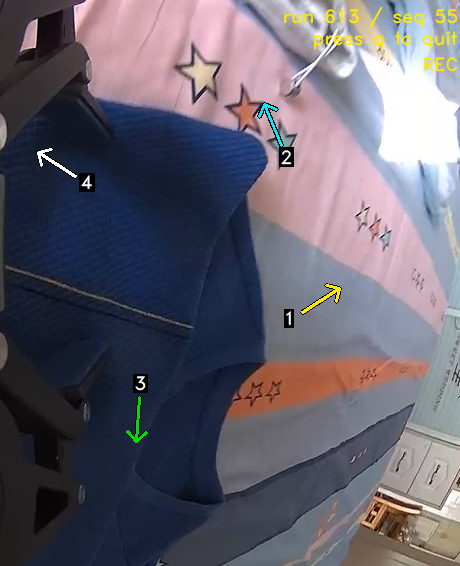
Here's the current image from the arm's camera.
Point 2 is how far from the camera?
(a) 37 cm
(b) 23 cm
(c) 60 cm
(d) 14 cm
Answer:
b
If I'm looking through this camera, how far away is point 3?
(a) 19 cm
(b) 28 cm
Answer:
a
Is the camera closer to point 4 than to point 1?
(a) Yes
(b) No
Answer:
a
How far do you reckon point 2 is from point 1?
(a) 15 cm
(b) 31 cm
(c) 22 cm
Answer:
c
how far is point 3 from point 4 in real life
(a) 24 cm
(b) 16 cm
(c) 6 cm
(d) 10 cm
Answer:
b
